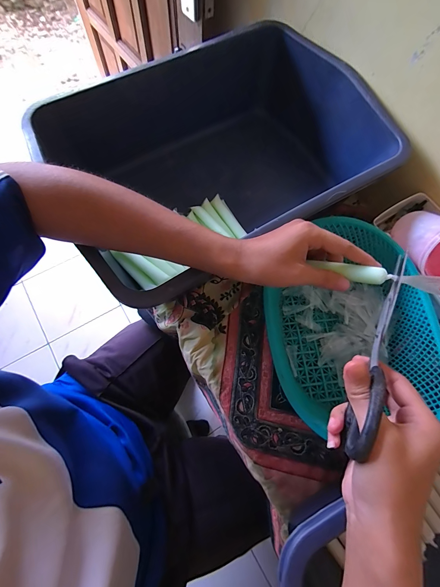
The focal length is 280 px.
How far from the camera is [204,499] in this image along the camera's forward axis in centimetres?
48.7

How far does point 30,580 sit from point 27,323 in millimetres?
1147

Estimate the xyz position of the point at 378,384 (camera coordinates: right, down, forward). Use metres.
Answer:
(0.118, 0.068, 0.208)

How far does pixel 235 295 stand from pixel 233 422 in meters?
0.198

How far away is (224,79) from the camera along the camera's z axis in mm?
519

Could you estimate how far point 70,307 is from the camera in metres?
1.184

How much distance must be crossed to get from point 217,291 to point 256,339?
10.5 cm

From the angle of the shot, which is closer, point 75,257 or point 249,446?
point 249,446

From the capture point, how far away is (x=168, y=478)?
45.7cm

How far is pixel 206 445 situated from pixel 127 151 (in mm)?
594

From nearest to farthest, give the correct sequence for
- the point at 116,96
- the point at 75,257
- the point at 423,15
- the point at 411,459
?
1. the point at 411,459
2. the point at 423,15
3. the point at 116,96
4. the point at 75,257

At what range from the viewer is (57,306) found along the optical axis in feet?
3.879

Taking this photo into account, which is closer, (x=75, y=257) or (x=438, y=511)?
(x=438, y=511)

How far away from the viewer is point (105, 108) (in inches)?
18.11

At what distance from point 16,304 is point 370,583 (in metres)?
1.361

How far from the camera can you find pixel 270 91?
536mm

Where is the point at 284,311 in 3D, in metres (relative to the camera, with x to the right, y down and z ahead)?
(0.109, 0.031, 0.470)

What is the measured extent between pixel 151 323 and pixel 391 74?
1.934 feet

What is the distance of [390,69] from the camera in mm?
423

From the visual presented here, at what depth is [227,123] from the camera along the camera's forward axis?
0.582 metres

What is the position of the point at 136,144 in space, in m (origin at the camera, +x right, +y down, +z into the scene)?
(-0.160, -0.284, 0.534)

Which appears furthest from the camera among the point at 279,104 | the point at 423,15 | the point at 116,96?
the point at 279,104

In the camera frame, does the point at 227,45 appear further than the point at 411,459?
Yes
